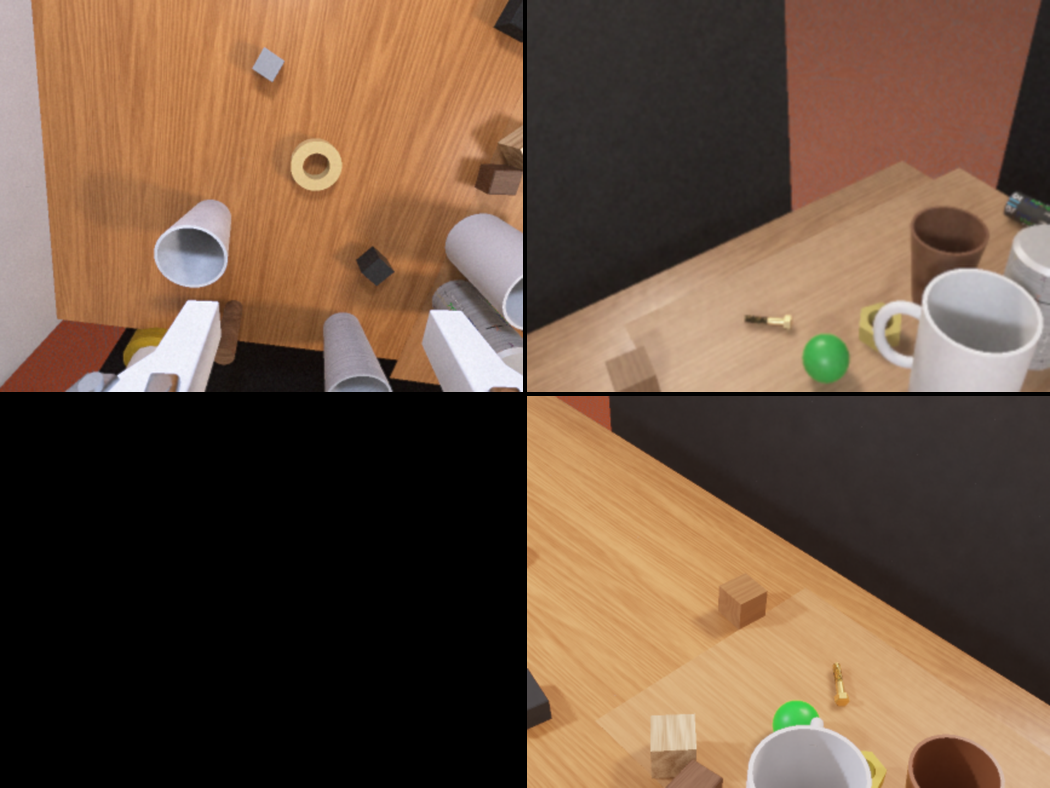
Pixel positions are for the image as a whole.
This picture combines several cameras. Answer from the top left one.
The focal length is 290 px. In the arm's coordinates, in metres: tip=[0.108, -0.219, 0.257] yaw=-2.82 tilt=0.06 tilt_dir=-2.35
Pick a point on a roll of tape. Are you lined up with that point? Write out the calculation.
Roll of tape: at (322, 177)
Spot straight below the gripper: (292, 146)
Gap right in the image ≈ 0.036 m
Gap up in the image ≈ -0.033 m
Image right, in the arm's axes = (cos(yaw), sin(yaw)) = (cos(-2.82), sin(-2.82)) = (-0.949, -0.316)
Image up, in the arm's axes = (-sin(yaw), cos(yaw)) = (0.316, -0.949)
Move = gap right × image right + gap up × image up = 0.036 × (-0.949, -0.316) + (-0.033) × (0.316, -0.949) = (-0.045, 0.020) m
New position = tip + move = (0.108, -0.219) + (-0.045, 0.020) = (0.063, -0.199) m
Distance to move = √((-0.045)² + 0.020²) = 0.049 m
Lined up (within 0.02 m)? 0.049 ≥ 0.02, so no
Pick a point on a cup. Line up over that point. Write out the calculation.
Cup: at (196, 247)
Spot straight below the gripper: (292, 146)
Gap right in the image ≈ -0.114 m
Gap up in the image ≈ -0.119 m
Image right, in the arm's axes = (cos(yaw), sin(yaw)) = (cos(-2.82), sin(-2.82)) = (-0.949, -0.316)
Image up, in the arm's axes = (-sin(yaw), cos(yaw)) = (0.316, -0.949)
Move = gap right × image right + gap up × image up = -0.114 × (-0.949, -0.316) + (-0.119) × (0.316, -0.949) = (0.071, 0.149) m
New position = tip + move = (0.108, -0.219) + (0.071, 0.149) = (0.179, -0.070) m
Distance to move = √(0.071² + 0.149²) = 0.165 m
Already lined up (within 0.02 m)? 0.165 ≥ 0.02, so no
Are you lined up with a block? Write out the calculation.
Block: at (499, 179)
Spot straight below the gripper: (292, 146)
Gap right in the image ≈ 0.245 m
Gap up in the image ≈ -0.028 m
Image right, in the arm's axes = (cos(yaw), sin(yaw)) = (cos(-2.82), sin(-2.82)) = (-0.949, -0.316)
Image up, in the arm's axes = (-sin(yaw), cos(yaw)) = (0.316, -0.949)
Move = gap right × image right + gap up × image up = 0.245 × (-0.949, -0.316) + (-0.028) × (0.316, -0.949) = (-0.241, -0.051) m
New position = tip + move = (0.108, -0.219) + (-0.241, -0.051) = (-0.133, -0.270) m
Distance to move = √((-0.241)² + (-0.051)²) = 0.246 m
Lined up (within 0.02 m)? 0.246 ≥ 0.02, so no
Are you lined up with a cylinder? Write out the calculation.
Cylinder: at (229, 332)
Spot straight below the gripper: (292, 146)
Gap right in the image ≈ -0.074 m
Gap up in the image ≈ -0.228 m
Image right, in the arm's axes = (cos(yaw), sin(yaw)) = (cos(-2.82), sin(-2.82)) = (-0.949, -0.316)
Image up, in the arm's axes = (-sin(yaw), cos(yaw)) = (0.316, -0.949)
Move = gap right × image right + gap up × image up = -0.074 × (-0.949, -0.316) + (-0.228) × (0.316, -0.949) = (-0.002, 0.240) m
New position = tip + move = (0.108, -0.219) + (-0.002, 0.240) = (0.106, 0.021) m
Distance to move = √((-0.002)² + 0.240²) = 0.240 m
Lined up (within 0.02 m)? 0.240 ≥ 0.02, so no
